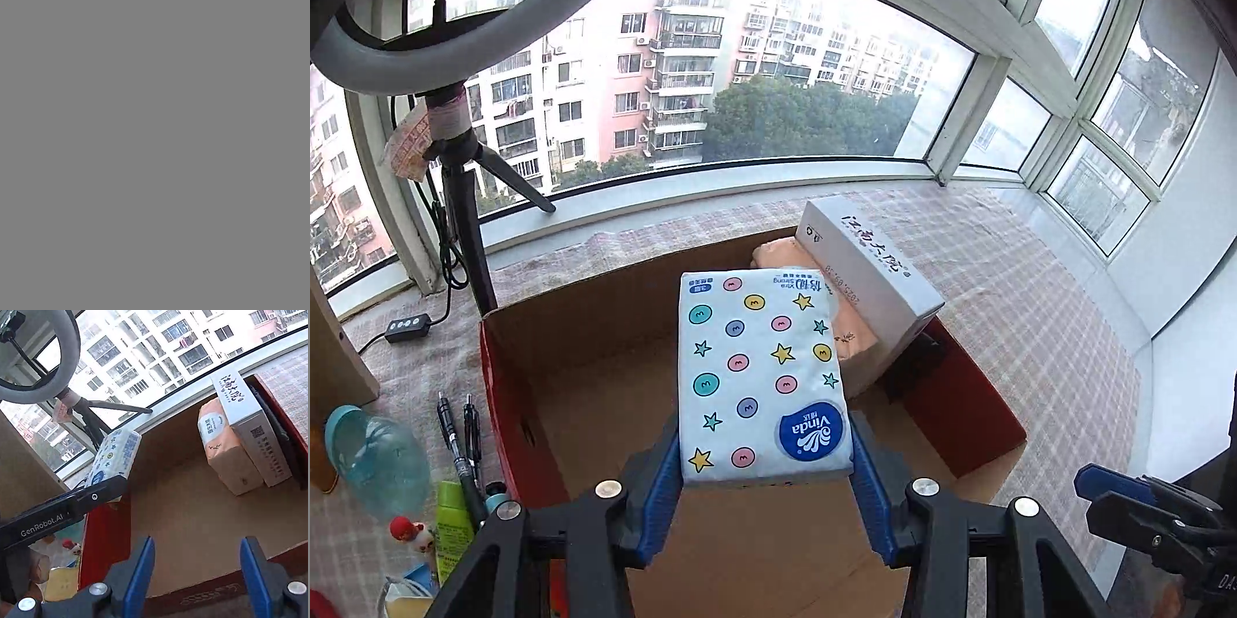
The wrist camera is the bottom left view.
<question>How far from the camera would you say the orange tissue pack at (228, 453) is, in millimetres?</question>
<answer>Roughly 264 mm.</answer>
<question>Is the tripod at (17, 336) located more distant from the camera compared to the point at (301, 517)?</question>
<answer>yes</answer>
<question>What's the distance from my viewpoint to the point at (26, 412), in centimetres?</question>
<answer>It's about 60.5 cm away.</answer>
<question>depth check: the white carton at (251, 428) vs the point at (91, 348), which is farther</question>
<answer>the point at (91, 348)</answer>
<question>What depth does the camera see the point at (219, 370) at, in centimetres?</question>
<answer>51.6 cm.</answer>
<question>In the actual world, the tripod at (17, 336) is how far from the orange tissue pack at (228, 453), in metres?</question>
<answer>About 0.452 m.</answer>
